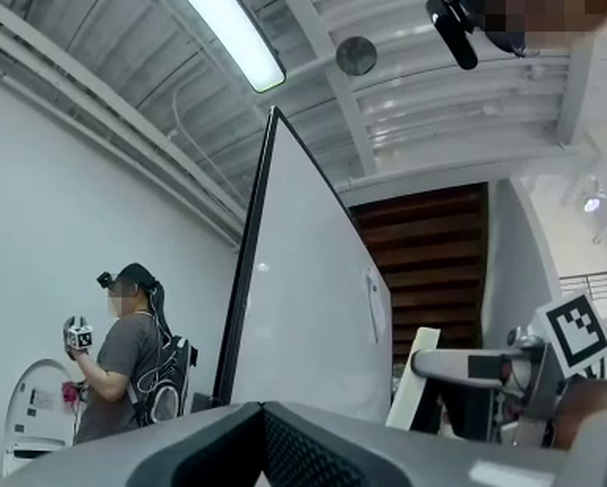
Tell me the distance from the viewpoint to point [315, 117]. Report lengths in metres.
=> around 1.71 meters
In the actual world, point [258, 133] is how far from point [237, 171] (metres)?
=> around 0.45 meters
Would you say point [373, 98] lies more than 1 meter from where the camera is? Yes or no?
=> yes
How far is point [258, 133] from me, looking through this camera (metres)?
=> around 1.83 meters
Which has the larger depth value, point [378, 176] or point [214, 249]?
=> point [214, 249]
I want to know how far point [414, 133] is from the camera. Report lengths in metres.
=> around 1.76 meters
What distance is point [237, 171] from the camera at (metres)?
=> around 2.13 meters
